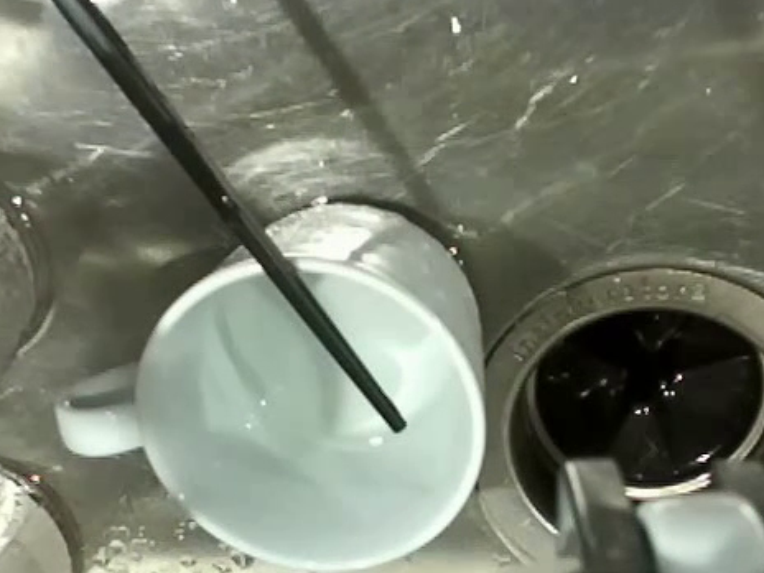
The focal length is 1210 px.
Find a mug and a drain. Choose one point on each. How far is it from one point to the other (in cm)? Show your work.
Mug: pixel (326, 491), depth ≈ 32.1 cm
Drain: pixel (656, 371), depth ≈ 37.9 cm
Gap across the image ≈ 10.3 cm
Depth gap = 37.9 - 32.1 = 5.8 cm
Total distance = sqrt(gap across the image^2 + depth gap^2) = sqrt(10.3^2 + 5.8^2) = 11.8 cm
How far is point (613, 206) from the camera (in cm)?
33.9
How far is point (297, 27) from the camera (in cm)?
32.3
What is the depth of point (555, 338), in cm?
36.6
